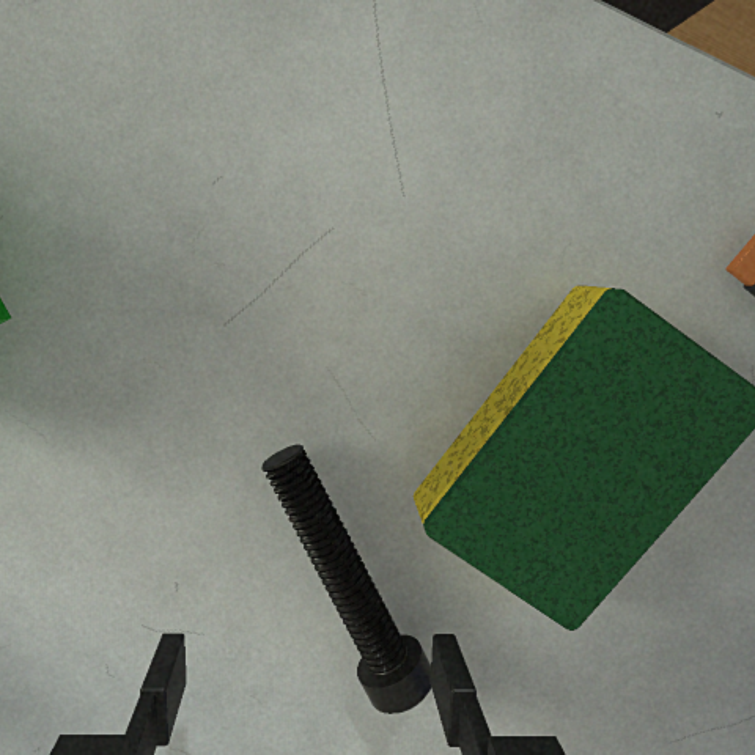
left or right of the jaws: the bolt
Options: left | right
right
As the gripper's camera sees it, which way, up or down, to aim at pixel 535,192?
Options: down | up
up
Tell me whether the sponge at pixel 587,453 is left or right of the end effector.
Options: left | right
right
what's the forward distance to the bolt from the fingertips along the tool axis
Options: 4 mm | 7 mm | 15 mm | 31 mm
31 mm
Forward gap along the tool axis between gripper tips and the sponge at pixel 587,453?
19 mm
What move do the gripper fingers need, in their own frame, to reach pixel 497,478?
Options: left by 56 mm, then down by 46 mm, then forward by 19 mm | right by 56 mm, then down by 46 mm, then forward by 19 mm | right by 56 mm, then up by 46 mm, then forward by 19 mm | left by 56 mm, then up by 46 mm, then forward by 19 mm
right by 56 mm, then up by 46 mm, then forward by 19 mm
